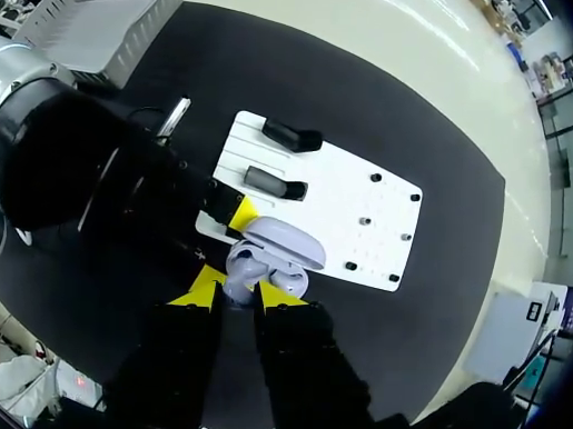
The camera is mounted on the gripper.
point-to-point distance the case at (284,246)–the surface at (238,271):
3.0 centimeters
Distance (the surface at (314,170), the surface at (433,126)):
26.7 centimeters
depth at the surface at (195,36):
25.6 centimeters
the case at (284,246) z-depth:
12.0 centimeters
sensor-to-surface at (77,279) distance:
21.5 centimeters
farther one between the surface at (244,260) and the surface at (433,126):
the surface at (433,126)
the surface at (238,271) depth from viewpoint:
12.6 centimeters
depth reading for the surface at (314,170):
28.4 centimeters
